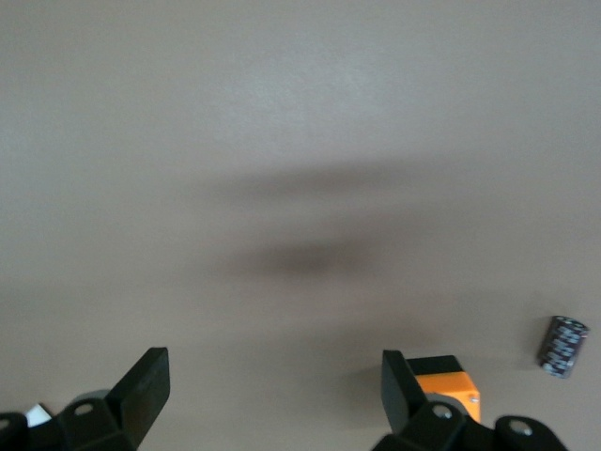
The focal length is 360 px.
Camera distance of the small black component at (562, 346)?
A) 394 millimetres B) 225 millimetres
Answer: A)
